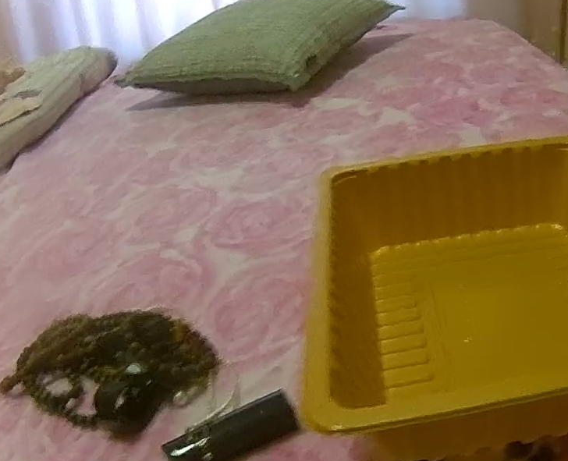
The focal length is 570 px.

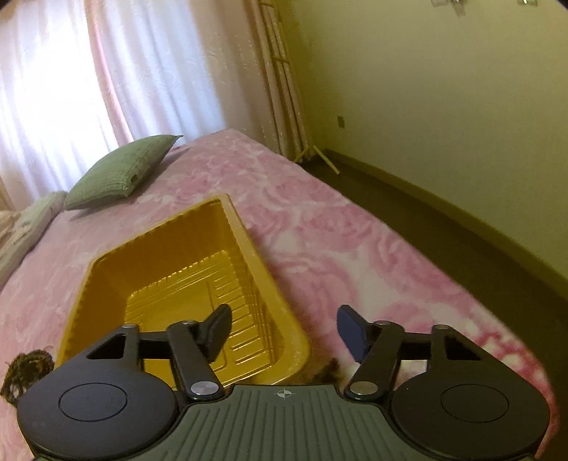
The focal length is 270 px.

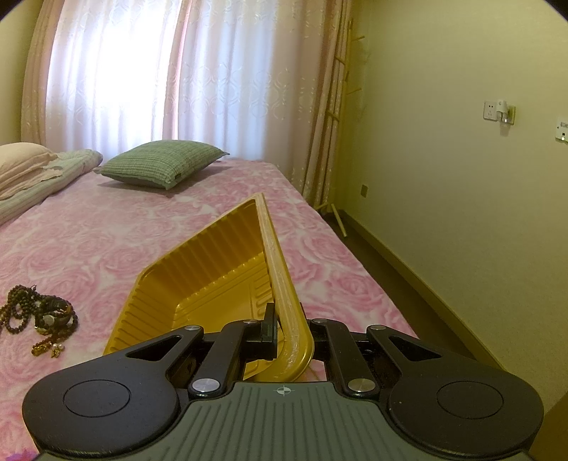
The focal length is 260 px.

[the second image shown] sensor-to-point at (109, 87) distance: 1.294 m
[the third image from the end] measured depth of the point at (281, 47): 0.914 m
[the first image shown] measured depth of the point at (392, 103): 0.788 m
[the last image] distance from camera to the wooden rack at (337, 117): 1.775 m
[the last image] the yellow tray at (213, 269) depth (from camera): 0.324 m
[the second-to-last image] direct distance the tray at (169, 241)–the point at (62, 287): 0.325 m
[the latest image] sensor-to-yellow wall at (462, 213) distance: 1.030 m
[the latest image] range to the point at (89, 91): 1.314 m
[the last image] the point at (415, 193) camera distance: 1.342 m
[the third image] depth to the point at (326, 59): 1.564 m
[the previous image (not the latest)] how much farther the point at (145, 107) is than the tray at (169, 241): 1.156 m
